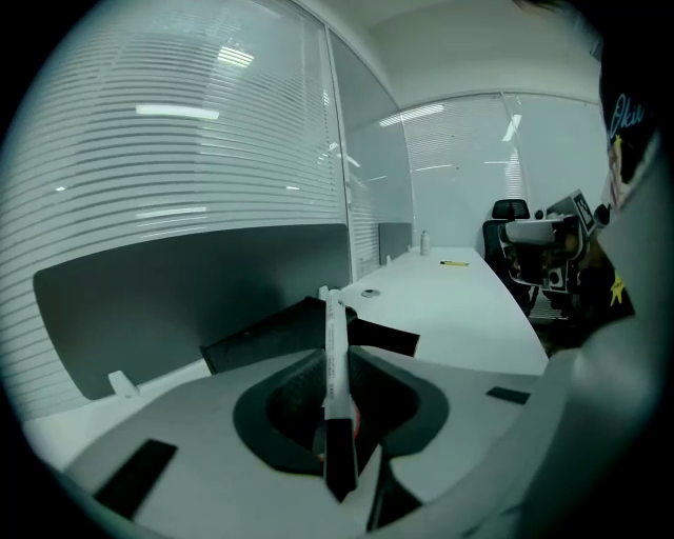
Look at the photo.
### Please report the distance between the lens and the marker at column 333, row 354.
10.4 cm

### Need depth of pixel column 349, row 182 from the camera.
59.4 cm

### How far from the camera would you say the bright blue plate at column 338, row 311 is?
No bright blue plate in view, so I can't say.

